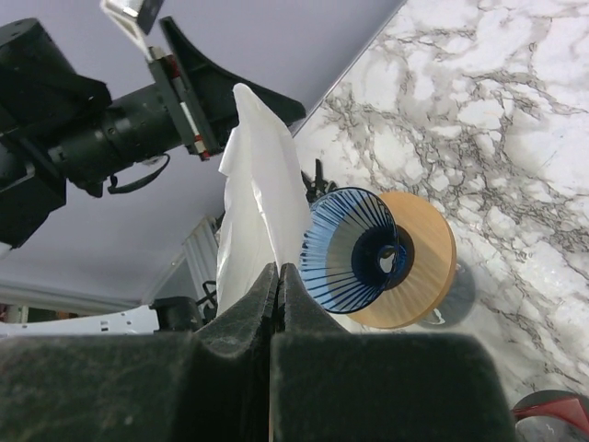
depth at the point at (289,261) = 6in.
the point at (570,233) depth (from camera) = 14in.
the point at (421,115) range from camera = 20in.
